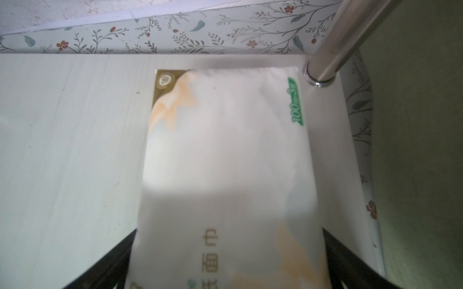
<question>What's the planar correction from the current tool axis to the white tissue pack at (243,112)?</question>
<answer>0.007 meters right / 0.063 meters up</answer>
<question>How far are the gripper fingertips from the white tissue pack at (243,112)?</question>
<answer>0.066 meters</answer>
